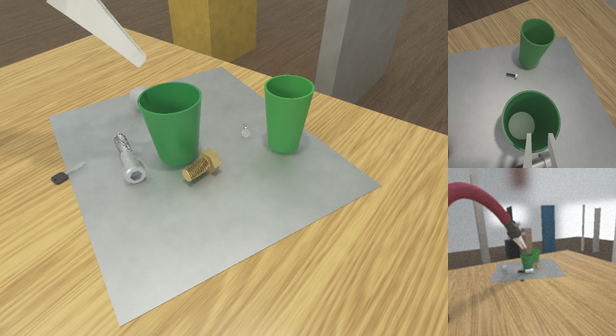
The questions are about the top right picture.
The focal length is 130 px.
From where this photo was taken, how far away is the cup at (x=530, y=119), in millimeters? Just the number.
289
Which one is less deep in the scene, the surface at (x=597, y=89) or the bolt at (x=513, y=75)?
bolt at (x=513, y=75)
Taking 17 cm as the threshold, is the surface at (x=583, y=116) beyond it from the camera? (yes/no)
Yes.
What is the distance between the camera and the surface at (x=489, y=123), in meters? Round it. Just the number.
0.27
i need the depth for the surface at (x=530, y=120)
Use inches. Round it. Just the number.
11
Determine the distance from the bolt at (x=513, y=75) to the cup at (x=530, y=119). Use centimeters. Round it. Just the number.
11
